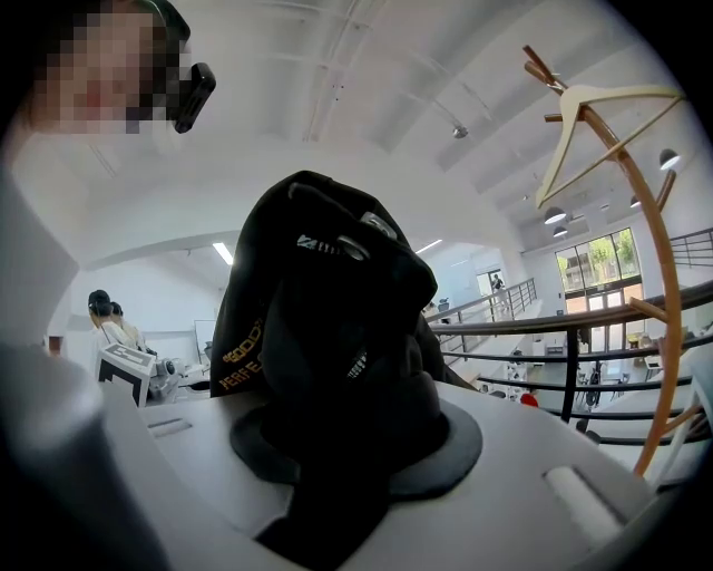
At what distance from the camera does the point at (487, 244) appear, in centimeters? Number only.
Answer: 339.4
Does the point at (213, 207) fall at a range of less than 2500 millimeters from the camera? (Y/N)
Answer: Y
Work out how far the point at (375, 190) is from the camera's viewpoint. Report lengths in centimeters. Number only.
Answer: 200.3
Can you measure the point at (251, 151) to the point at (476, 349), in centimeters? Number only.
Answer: 440.0
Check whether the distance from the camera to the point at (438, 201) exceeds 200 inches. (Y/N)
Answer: N
